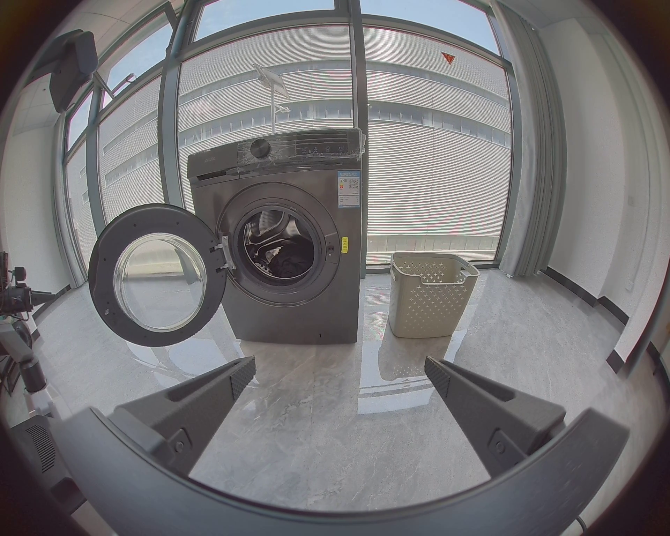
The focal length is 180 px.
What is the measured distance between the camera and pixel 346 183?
1.660 feet

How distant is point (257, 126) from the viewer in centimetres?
101.4

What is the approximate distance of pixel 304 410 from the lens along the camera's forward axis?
20.35 inches

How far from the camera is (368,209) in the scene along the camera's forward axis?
49.79 inches

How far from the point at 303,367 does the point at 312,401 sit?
156 mm

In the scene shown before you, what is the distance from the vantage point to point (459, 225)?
1.351 metres

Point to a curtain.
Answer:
[538, 154]

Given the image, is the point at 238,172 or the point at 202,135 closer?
the point at 238,172

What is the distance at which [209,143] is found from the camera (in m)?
1.027

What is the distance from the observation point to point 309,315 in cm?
71.6

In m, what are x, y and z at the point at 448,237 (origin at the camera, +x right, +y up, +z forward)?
(0.977, 0.260, 1.399)

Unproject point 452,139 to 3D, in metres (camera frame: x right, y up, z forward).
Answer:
(0.868, 0.954, 1.027)

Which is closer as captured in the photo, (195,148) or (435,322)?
(435,322)

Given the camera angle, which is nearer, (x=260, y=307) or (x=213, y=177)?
(x=213, y=177)

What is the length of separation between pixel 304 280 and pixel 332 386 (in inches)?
16.44

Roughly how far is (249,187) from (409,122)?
1.172 metres

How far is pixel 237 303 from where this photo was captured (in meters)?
0.699

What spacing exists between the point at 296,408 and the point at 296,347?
296 mm
